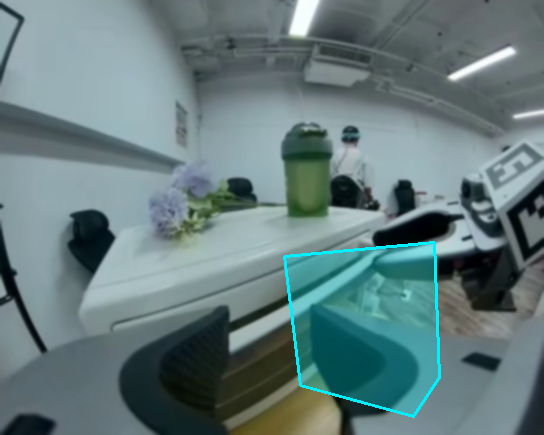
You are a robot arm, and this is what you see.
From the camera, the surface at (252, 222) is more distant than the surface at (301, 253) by 0.087 m.
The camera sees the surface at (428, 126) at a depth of 3.088 m.
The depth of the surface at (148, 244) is 0.189 m.
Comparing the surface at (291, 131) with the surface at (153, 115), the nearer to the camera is the surface at (291, 131).
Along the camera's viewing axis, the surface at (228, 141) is 2.875 m out.
